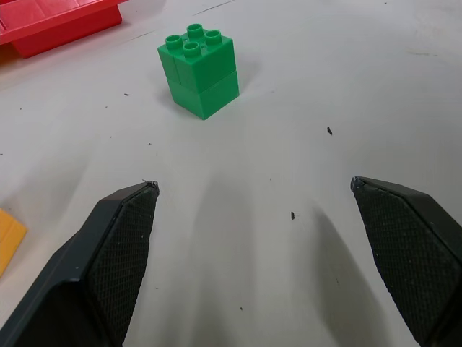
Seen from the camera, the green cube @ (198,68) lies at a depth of 15 cm.
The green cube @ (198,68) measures 4 cm across.
